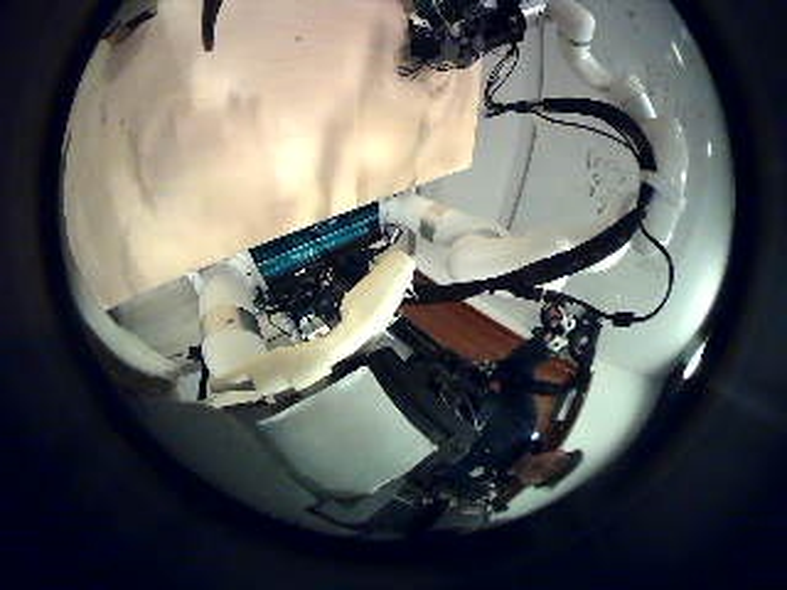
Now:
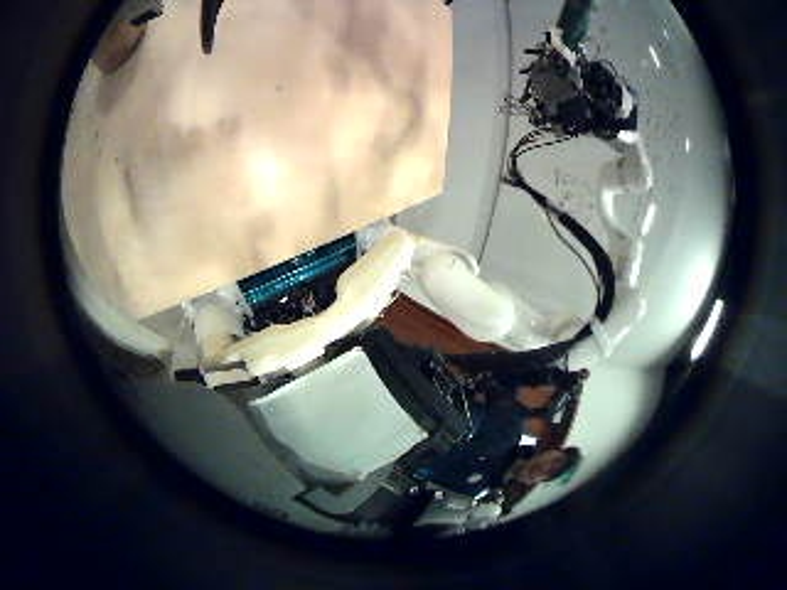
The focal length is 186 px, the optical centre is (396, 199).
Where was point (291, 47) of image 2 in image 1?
[309, 8]
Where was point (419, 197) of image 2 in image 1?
[447, 168]
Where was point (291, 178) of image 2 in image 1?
[310, 143]
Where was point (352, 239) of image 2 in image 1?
[376, 209]
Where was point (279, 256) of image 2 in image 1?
[295, 225]
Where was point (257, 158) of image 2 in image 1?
[272, 122]
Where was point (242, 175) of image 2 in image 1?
[256, 140]
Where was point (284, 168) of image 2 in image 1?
[302, 133]
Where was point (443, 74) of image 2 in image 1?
hidden
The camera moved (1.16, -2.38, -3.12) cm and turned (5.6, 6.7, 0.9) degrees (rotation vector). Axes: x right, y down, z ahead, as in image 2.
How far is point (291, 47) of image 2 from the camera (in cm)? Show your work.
In image 1: (309, 8)
Lens distortion: too large to triangulate
Depth ≈ 22.5 cm
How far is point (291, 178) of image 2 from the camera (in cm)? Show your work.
In image 1: (310, 143)
Lens distortion: too large to triangulate
Depth ≈ 30.3 cm
